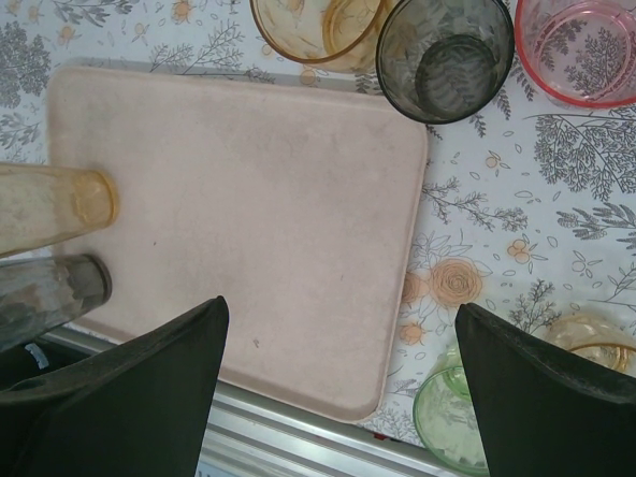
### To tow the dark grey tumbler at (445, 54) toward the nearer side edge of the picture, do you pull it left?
No

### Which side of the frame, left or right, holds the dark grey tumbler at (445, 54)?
Right

